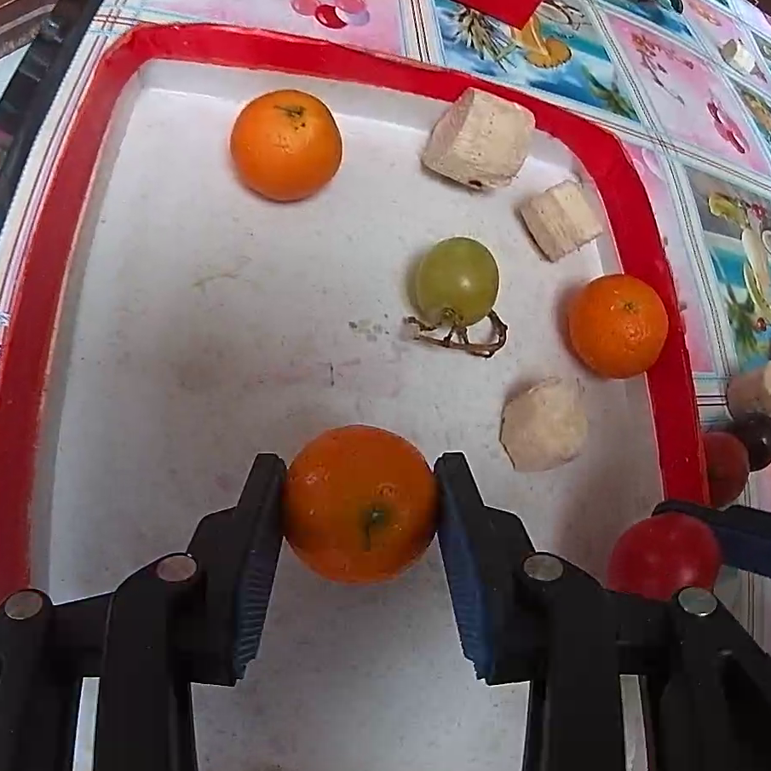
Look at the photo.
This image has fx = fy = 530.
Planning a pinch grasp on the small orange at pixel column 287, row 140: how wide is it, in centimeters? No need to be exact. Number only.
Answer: 3
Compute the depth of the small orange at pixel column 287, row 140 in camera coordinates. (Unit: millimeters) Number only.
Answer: 145
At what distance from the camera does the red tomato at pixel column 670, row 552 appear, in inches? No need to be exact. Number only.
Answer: 4
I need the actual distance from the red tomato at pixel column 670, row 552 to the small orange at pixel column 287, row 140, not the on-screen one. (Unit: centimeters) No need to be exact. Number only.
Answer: 16
